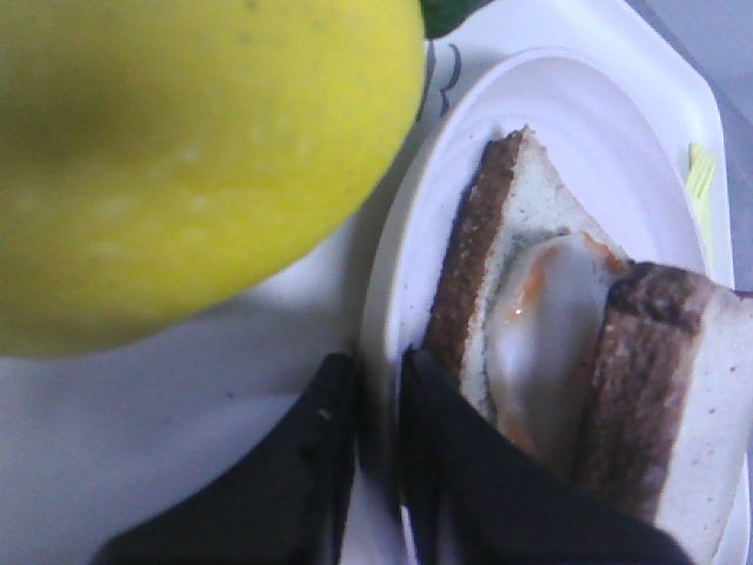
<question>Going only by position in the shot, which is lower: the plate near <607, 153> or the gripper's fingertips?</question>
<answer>the gripper's fingertips</answer>
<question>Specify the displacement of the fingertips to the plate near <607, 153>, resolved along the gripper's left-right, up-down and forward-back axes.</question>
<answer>right: 8.9 cm, up: 3.2 cm and forward: 12.3 cm</answer>
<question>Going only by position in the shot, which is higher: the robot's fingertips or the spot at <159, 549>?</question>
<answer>the robot's fingertips</answer>
